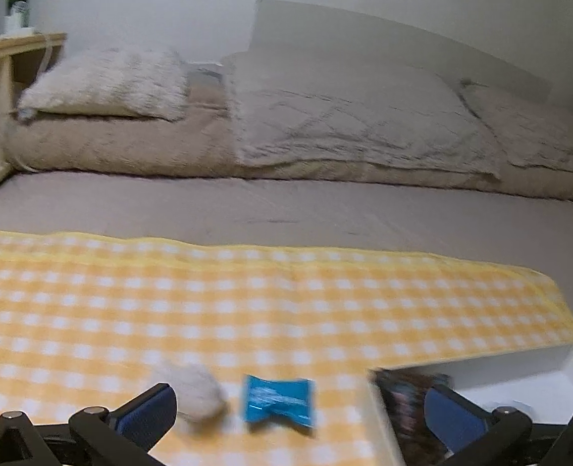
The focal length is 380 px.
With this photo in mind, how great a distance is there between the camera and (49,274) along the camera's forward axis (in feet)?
1.41

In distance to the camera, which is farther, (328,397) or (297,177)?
(297,177)

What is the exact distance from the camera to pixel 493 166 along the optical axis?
35.72 inches

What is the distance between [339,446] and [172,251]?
34.3cm

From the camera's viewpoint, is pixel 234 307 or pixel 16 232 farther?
pixel 16 232

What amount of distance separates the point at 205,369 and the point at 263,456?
9.1cm

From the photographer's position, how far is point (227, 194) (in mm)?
720

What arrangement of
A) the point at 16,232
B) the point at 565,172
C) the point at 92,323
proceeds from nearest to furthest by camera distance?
the point at 92,323 < the point at 16,232 < the point at 565,172

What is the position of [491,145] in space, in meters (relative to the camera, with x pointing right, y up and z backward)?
(0.566, 0.269, -0.932)

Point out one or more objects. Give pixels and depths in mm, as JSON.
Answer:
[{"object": "white fluffy ball", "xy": [196, 391], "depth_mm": 288}, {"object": "blue packet", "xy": [277, 401], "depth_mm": 311}]

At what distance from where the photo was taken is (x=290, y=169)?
2.643ft

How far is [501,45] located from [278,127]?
0.99 metres

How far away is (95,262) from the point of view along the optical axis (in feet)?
1.54

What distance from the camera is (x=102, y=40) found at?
930 millimetres

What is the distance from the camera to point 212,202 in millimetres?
682

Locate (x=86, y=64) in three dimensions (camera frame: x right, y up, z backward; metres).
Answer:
(-0.451, 0.405, -0.716)

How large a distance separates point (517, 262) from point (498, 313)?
8.05 inches

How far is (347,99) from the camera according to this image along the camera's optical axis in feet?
2.88
